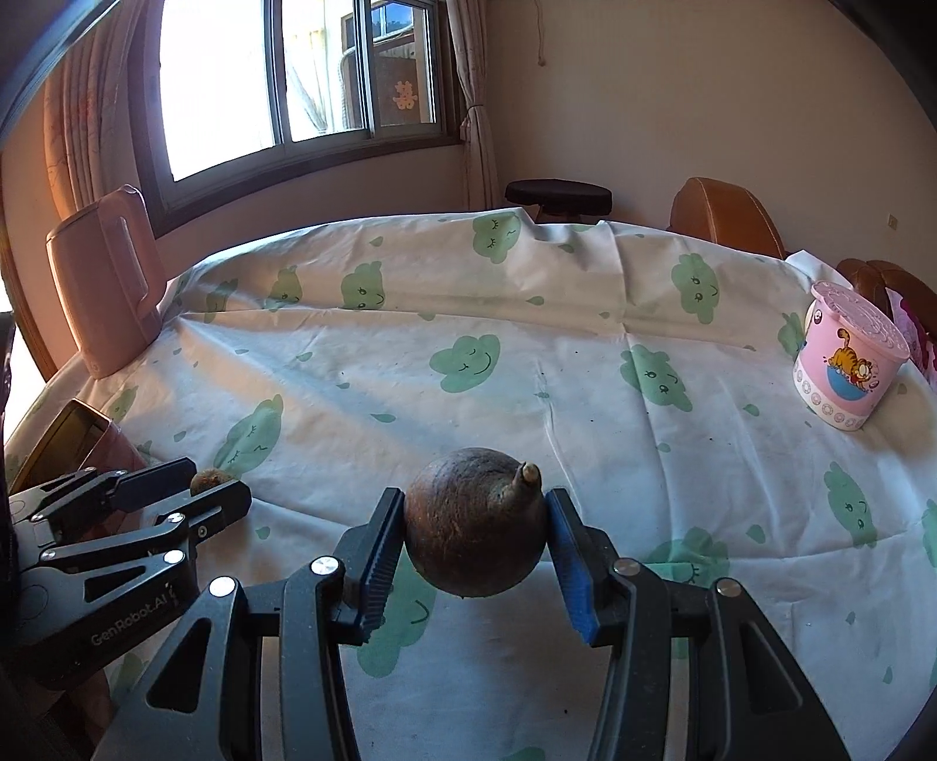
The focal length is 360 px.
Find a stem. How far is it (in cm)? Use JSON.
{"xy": [528, 476], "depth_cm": 9.5}
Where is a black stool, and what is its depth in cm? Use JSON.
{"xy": [560, 196], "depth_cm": 157.2}
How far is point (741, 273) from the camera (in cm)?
23.7
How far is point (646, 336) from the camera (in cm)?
24.4
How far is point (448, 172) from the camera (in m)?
1.788
